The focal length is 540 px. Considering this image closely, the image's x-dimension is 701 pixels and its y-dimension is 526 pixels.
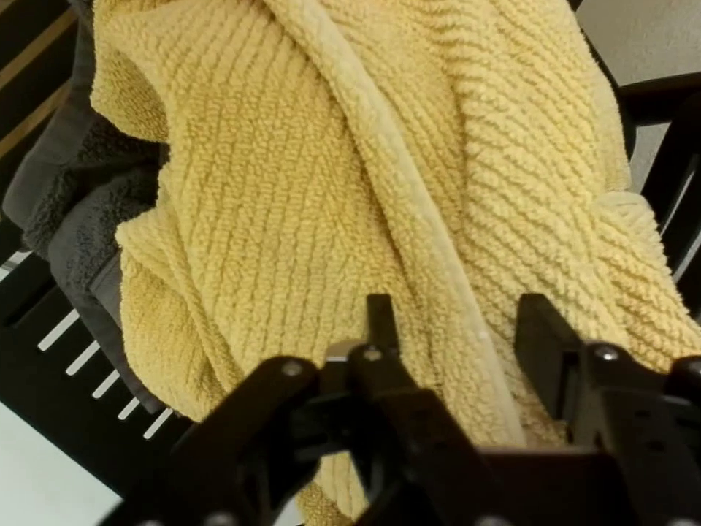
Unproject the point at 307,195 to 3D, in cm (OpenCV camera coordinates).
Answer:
(-1.5, -2.3, 18.6)

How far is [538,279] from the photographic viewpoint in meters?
0.17

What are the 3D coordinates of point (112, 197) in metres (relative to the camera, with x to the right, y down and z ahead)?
(-0.136, -0.038, 0.312)

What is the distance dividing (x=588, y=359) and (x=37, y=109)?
338 mm

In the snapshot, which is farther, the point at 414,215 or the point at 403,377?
the point at 414,215

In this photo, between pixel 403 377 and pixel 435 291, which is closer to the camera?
pixel 403 377

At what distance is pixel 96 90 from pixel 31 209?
0.353 feet

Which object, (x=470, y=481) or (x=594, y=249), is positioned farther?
(x=594, y=249)

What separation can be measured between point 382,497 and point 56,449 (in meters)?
0.42

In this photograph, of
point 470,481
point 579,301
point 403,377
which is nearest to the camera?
point 470,481

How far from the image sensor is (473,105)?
0.614 feet

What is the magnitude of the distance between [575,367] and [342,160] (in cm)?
10.2

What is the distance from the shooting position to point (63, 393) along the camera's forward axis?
0.39 meters

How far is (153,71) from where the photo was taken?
197 mm

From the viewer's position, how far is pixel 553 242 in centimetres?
17.4

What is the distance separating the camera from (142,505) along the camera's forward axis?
0.268ft

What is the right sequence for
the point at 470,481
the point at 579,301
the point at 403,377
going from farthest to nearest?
1. the point at 579,301
2. the point at 403,377
3. the point at 470,481

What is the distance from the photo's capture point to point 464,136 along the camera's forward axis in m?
0.19

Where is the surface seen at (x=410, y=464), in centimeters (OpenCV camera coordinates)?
(0.9, 3.2, 8.4)

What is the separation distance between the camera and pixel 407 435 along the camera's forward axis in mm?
90

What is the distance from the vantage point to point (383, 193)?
0.588ft

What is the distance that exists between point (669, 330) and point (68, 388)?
380mm

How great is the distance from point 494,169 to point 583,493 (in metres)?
0.12
